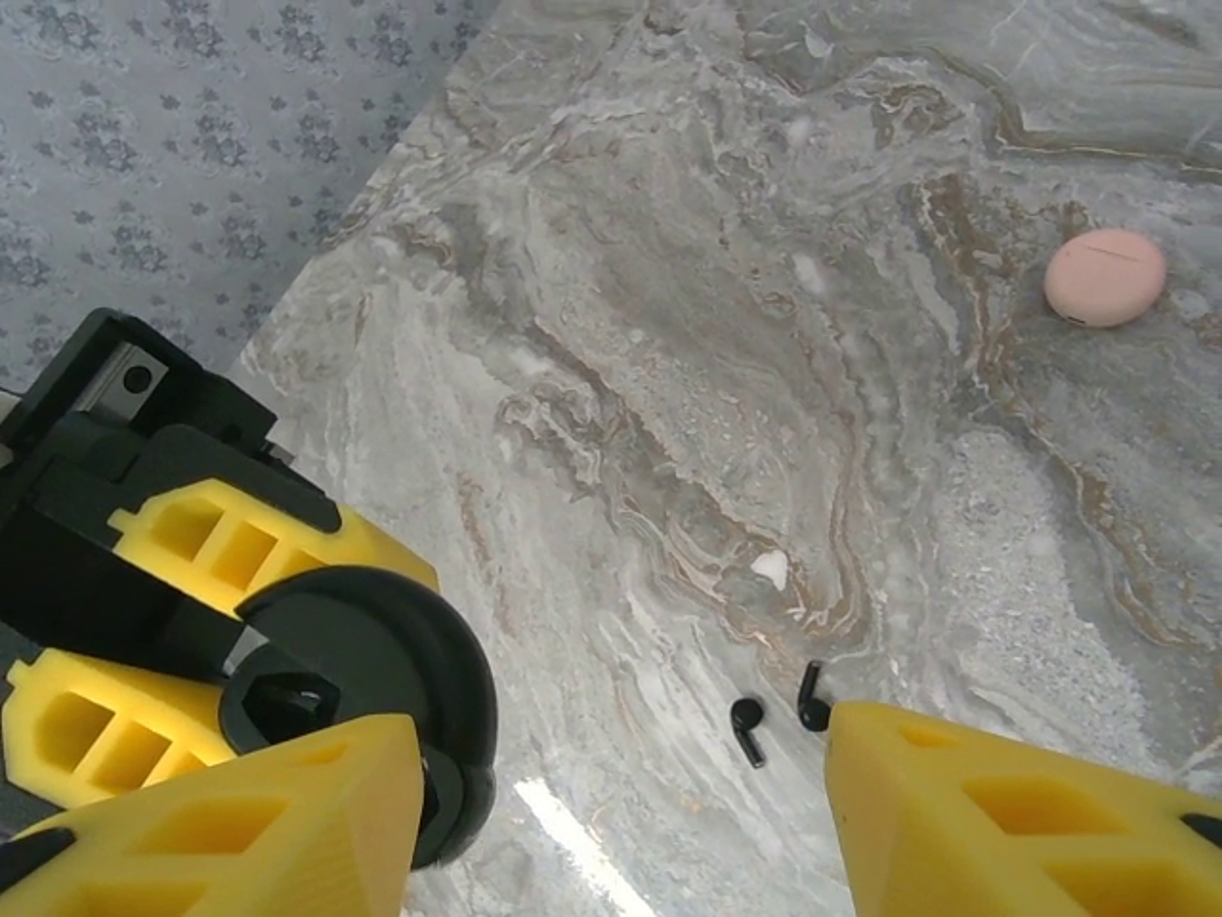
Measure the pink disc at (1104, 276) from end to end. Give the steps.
True span ≈ 5.0 cm
Endpoints: (1104, 228), (1104, 327)
Apparent span = 327 - 228 = 99 px
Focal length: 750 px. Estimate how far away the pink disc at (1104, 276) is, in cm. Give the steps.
Distance = focal length * true span / apparent span = 750 * 5.0 / 99 = 37.9 cm
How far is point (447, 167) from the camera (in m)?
0.641
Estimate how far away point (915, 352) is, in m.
0.403
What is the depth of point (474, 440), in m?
0.521
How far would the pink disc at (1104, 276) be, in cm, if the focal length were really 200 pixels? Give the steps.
Distance = focal length * true span / apparent span = 200 * 5.0 / 99 = 10.1 cm
